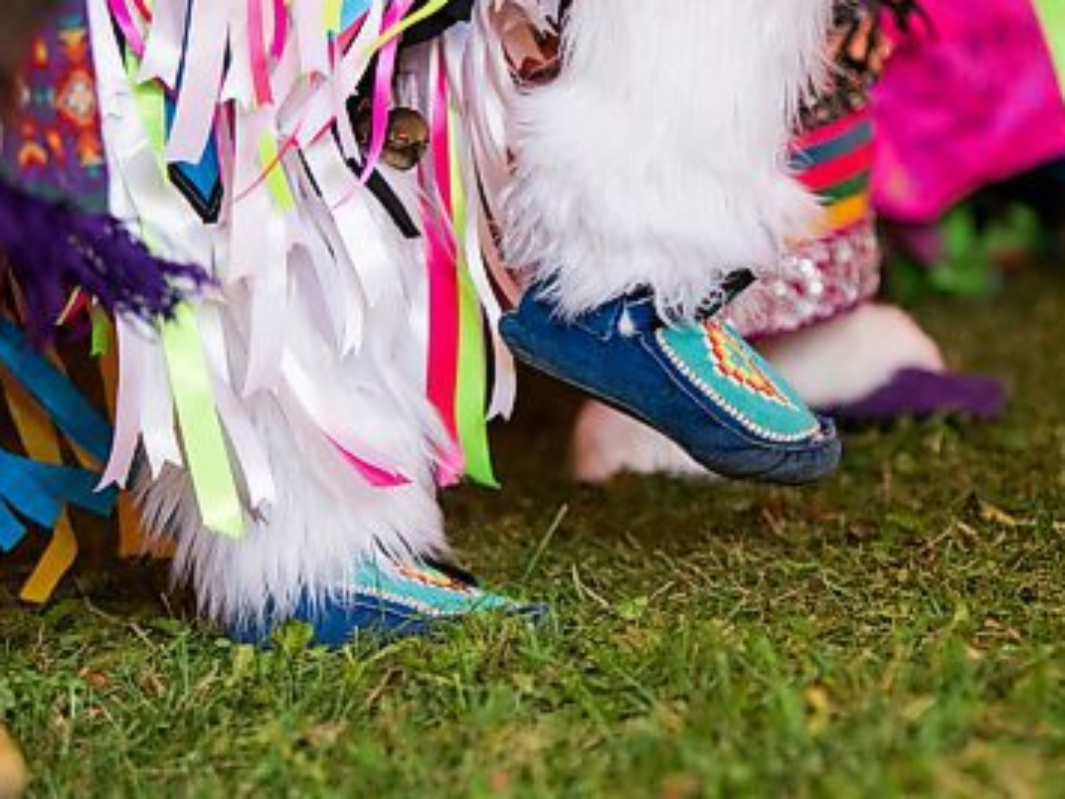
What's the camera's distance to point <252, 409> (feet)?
7.4 feet.

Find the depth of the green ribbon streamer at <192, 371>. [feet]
7.3 feet.

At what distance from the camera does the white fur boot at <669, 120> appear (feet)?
7.3 feet.

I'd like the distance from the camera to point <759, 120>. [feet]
7.4 feet.

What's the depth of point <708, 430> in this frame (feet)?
7.5 feet.

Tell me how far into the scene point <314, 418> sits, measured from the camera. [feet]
7.3 feet.

